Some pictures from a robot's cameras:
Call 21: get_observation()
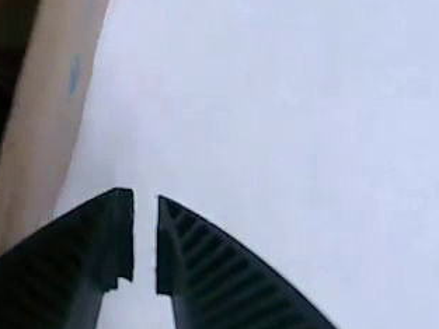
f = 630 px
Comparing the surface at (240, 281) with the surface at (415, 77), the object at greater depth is the surface at (415, 77).
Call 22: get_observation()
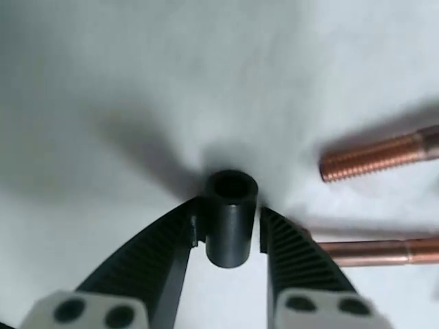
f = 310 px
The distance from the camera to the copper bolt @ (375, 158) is 3.5 inches.
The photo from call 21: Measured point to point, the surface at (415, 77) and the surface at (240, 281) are 3.5 inches apart.
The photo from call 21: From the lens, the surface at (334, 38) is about 6.7 inches away.
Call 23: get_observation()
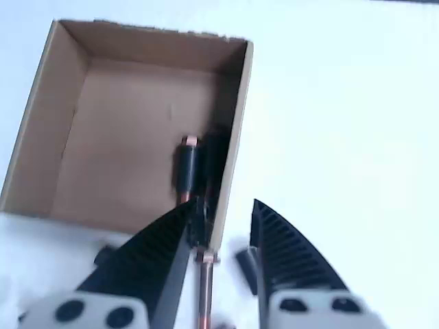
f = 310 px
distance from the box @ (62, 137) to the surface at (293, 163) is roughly 7.7 inches
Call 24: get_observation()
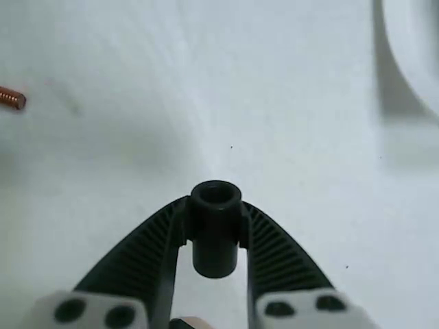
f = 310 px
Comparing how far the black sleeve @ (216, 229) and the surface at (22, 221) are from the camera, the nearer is the black sleeve @ (216, 229).
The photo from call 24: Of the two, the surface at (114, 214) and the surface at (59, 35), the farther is the surface at (114, 214).
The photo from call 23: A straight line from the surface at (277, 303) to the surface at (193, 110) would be 8.3 inches long.
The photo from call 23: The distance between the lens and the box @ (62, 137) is 10.3 inches.
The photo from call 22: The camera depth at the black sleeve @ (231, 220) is 4.2 inches.
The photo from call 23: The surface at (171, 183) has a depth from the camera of 10.0 inches.
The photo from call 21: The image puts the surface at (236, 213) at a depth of 6.3 inches.
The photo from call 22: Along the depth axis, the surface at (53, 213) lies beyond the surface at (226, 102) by 1.3 inches.
